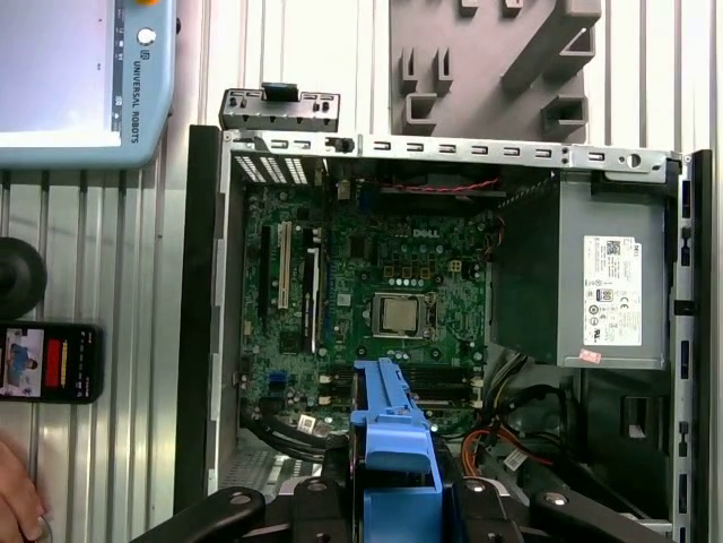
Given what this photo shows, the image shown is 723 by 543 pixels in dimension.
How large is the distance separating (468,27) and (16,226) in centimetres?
51.4

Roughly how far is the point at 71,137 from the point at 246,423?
322 mm

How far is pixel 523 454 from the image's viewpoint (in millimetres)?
410

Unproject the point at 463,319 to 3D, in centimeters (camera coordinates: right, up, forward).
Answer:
(10.3, -4.3, 45.2)

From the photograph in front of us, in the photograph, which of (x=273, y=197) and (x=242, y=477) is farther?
(x=273, y=197)

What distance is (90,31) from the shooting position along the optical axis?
16.96 inches

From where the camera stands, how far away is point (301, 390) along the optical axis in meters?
0.441

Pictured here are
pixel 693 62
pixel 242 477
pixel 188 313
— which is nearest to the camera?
pixel 188 313

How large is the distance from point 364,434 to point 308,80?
0.425 metres

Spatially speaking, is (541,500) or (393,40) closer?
(541,500)

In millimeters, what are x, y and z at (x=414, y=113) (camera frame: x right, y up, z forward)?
(53, 164, 448)

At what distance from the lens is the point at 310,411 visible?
1.433 ft

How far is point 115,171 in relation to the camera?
46.1cm

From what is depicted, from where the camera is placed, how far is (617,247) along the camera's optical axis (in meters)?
0.316

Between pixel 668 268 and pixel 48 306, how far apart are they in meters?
0.559

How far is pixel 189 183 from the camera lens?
29.1 centimetres

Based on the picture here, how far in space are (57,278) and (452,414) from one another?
16.83 inches

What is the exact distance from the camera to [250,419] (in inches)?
16.41

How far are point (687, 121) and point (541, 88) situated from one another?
0.561 feet

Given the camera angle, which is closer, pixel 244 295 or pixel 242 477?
pixel 242 477

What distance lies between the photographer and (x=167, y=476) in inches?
17.92

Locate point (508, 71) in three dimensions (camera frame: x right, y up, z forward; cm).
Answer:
(14.9, 20.8, 45.0)

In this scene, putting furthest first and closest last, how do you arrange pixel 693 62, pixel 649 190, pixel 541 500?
pixel 693 62 → pixel 649 190 → pixel 541 500
